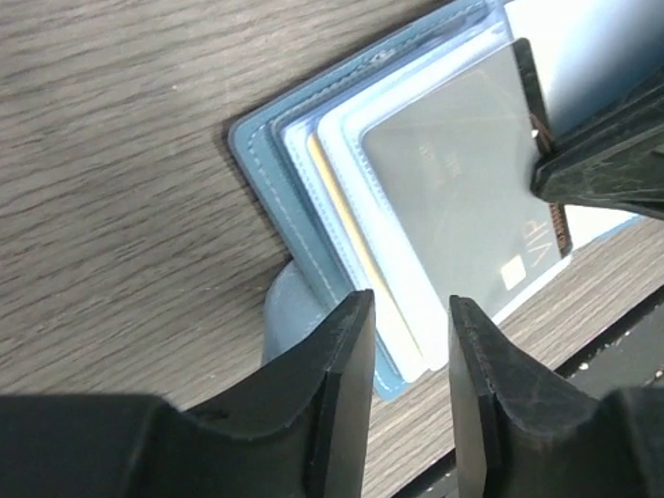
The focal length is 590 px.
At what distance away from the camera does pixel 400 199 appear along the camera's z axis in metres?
0.156

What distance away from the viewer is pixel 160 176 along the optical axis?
142 millimetres

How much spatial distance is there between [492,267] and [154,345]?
3.93 inches

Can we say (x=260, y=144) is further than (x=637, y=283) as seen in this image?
No

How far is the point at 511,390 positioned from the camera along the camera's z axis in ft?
0.266

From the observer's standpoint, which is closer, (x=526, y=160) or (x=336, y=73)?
(x=336, y=73)

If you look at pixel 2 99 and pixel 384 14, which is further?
pixel 384 14

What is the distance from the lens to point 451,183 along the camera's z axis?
0.161 m

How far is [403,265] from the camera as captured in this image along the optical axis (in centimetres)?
16.5

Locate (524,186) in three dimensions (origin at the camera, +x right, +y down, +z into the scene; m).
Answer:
(0.060, -0.020, 0.176)

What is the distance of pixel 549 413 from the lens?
7.1 centimetres

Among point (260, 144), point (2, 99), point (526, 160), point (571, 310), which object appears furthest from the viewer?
point (571, 310)

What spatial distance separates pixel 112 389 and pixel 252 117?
7.4cm

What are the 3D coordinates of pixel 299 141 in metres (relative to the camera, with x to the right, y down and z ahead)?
(-0.007, -0.026, 0.143)

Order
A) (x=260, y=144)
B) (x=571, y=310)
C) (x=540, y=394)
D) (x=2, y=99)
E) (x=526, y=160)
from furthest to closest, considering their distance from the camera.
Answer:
(x=571, y=310)
(x=526, y=160)
(x=260, y=144)
(x=2, y=99)
(x=540, y=394)

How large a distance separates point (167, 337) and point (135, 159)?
4.5cm

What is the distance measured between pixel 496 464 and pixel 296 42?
0.387 ft

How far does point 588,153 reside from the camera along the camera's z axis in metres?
0.159

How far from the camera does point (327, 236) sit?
154mm

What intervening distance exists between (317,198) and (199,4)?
0.169 ft

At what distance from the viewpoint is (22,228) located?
0.132m

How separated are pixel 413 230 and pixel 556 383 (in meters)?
0.082

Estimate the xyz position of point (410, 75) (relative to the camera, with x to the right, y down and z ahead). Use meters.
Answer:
(0.020, -0.044, 0.146)
